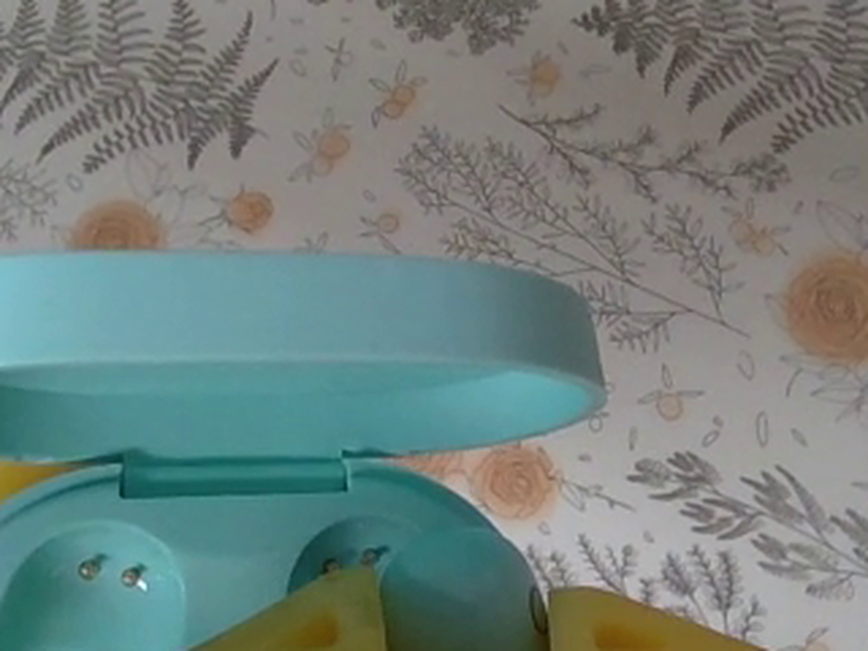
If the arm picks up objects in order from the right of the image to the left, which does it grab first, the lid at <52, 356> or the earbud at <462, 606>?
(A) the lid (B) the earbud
B

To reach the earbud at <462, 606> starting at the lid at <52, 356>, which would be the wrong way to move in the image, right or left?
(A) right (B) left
B

